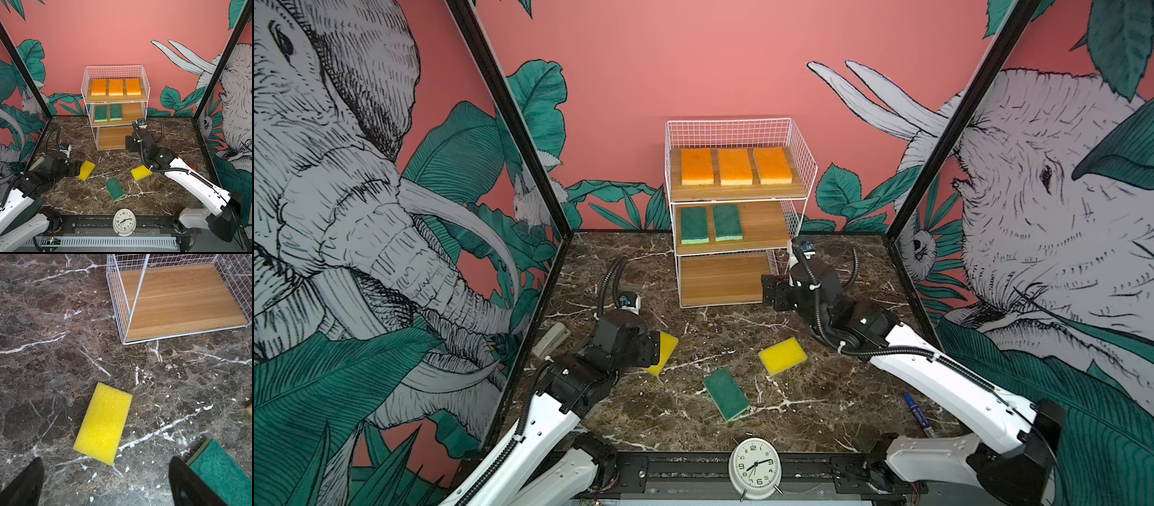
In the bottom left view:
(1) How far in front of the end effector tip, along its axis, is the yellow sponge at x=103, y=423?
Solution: 14.3 centimetres
